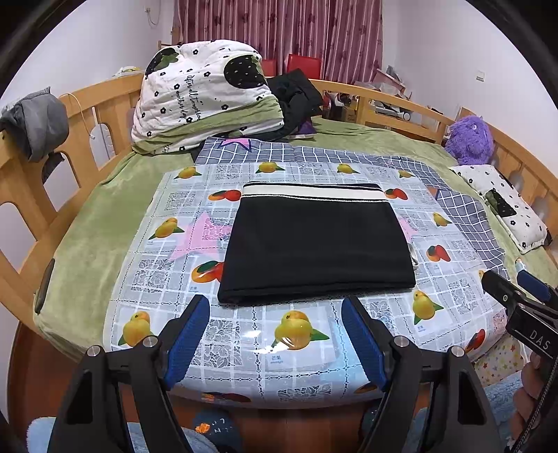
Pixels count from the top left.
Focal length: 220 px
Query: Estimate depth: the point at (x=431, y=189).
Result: approximately 23.5in
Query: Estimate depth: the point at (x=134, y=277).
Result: approximately 13.1in
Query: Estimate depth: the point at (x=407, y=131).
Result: approximately 42.6in
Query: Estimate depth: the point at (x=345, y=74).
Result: approximately 72.2in
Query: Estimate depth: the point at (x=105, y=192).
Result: approximately 21.2in
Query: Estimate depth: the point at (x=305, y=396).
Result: approximately 10.0in
